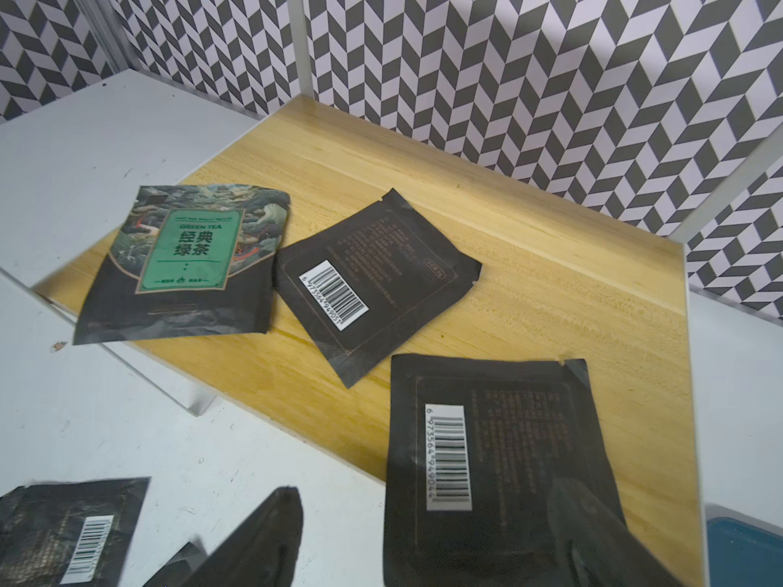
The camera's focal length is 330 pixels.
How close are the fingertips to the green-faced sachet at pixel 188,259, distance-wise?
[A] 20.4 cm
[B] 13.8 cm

B

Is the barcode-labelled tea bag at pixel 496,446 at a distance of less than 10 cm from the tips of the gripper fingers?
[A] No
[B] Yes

B

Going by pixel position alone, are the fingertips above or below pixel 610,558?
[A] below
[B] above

B

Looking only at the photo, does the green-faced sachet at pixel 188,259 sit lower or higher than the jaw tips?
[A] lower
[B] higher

B

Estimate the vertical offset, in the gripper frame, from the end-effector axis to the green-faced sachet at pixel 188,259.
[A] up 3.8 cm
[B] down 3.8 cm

A

